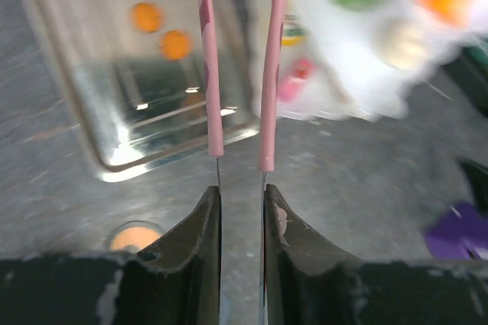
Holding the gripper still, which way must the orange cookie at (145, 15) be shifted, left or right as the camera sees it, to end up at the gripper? right
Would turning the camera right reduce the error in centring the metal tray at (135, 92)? no
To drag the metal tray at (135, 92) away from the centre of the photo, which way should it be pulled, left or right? left
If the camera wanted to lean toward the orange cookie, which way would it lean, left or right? left
